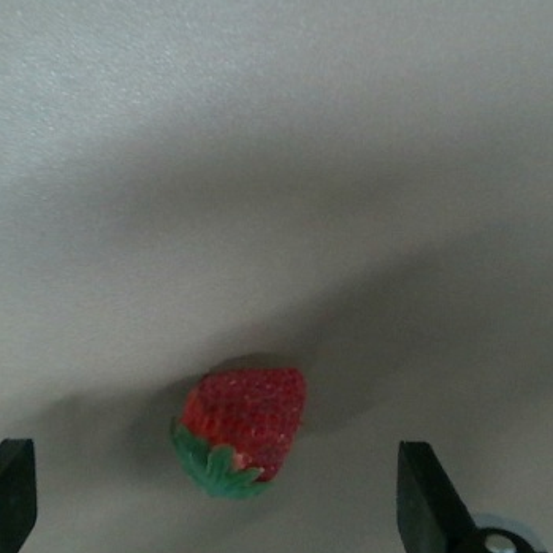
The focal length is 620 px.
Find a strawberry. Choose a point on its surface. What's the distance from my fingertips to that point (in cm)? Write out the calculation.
Where the fingertips would meet: pixel (218, 454), depth ≈ 16.4 cm
Strawberry: pixel (232, 436), depth ≈ 15.5 cm
Forward = object depth − fingertip depth = 15.5 − 16.4 = -0.9 cm
Right of the fingertips ≈ 0.4 cm
Down from the fingertips ≈ -0.8 cm
Distance = √(forward² + right² + down²) = √((-0.9)² + 0.4² + (-0.8)²) = 1.3 cm
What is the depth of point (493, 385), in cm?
18.1
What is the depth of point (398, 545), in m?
0.19
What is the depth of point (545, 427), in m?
0.18
